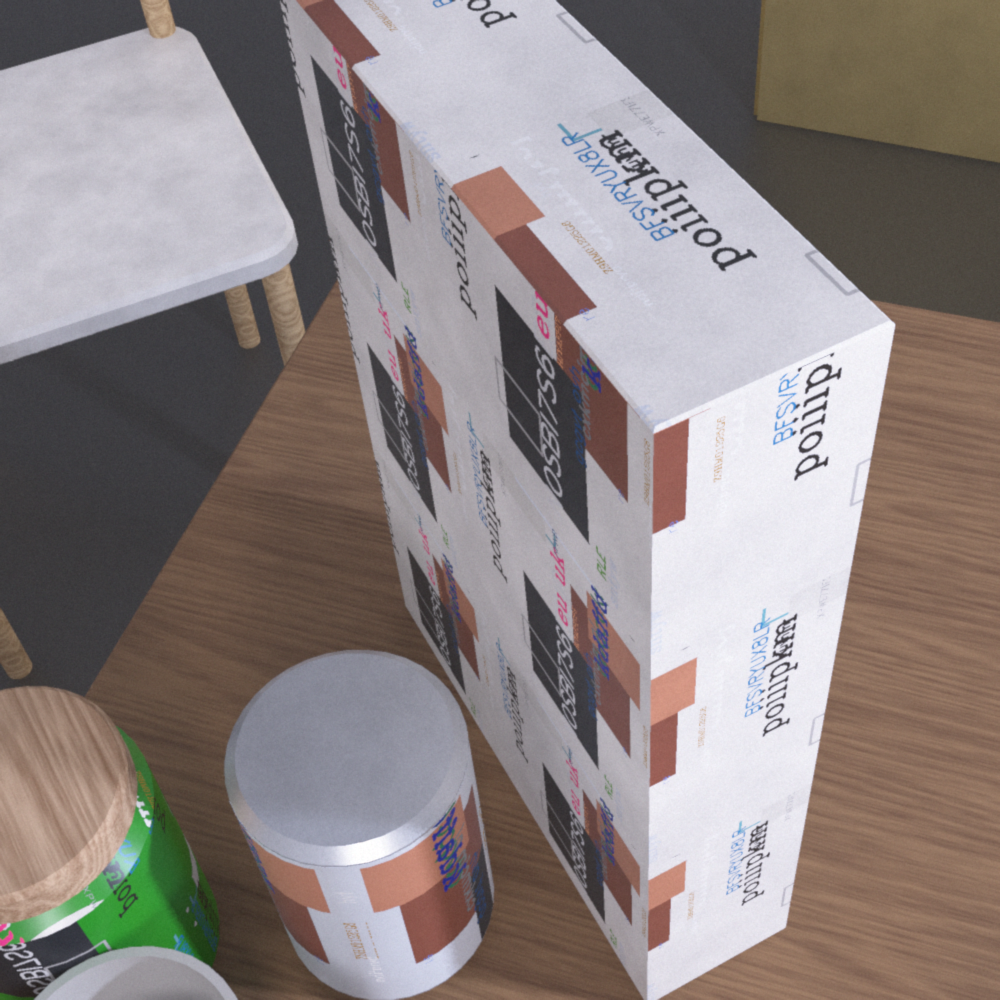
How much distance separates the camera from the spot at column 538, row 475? From the lens, the spot at column 538, row 475 is about 359 millimeters away.
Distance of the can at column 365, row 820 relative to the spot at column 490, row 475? As the crow flies, the spot at column 490, row 475 to the can at column 365, row 820 is 109 millimeters.
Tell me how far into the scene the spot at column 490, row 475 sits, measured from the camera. Along the camera's viewing axis, the spot at column 490, row 475 is 401 millimeters out.
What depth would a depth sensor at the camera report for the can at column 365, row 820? The distance from the camera to the can at column 365, row 820 is 428 millimeters.
